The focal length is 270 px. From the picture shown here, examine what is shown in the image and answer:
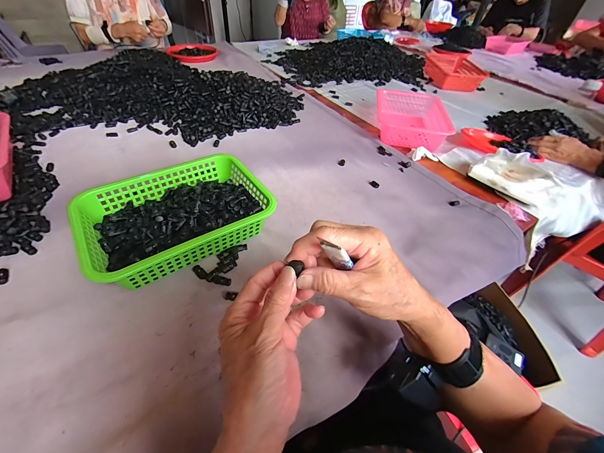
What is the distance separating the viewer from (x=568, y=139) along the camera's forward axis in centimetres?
87.2

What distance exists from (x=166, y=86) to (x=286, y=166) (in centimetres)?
58.7

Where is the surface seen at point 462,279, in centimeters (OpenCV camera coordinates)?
(29.6, 9.8, 49.9)

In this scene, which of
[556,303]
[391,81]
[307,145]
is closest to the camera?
[307,145]

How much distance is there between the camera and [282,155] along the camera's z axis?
74.8 cm

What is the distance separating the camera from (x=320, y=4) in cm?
229.5

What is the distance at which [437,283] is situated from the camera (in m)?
0.477

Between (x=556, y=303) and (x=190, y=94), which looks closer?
(x=190, y=94)

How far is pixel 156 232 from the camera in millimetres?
444

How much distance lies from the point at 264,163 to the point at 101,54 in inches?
59.20

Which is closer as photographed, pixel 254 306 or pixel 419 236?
pixel 254 306

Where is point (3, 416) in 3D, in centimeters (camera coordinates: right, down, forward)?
(-33.5, 21.3, 30.5)

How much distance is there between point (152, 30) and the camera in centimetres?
137.2

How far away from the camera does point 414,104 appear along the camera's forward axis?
101.9cm

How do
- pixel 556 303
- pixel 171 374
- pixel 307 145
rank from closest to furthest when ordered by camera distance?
pixel 171 374 → pixel 307 145 → pixel 556 303

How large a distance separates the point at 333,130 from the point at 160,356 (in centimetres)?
78.0

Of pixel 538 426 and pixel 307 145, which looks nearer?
pixel 538 426

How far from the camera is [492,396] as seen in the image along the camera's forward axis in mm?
276

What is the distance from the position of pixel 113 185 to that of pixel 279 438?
0.502 meters

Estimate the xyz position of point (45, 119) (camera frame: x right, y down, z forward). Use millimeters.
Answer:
(-806, -336, 853)

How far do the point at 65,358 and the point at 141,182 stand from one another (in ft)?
0.999

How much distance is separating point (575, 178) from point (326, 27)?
2.197 metres

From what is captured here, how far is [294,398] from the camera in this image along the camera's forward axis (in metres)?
0.206
